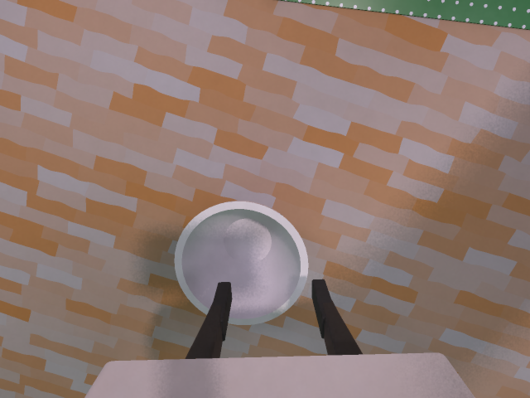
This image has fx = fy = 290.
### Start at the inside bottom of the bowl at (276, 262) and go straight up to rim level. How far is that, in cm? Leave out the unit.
4.2

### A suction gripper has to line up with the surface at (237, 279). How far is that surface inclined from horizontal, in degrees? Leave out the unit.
60

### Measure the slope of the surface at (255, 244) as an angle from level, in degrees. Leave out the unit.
0

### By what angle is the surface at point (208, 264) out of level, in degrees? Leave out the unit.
63

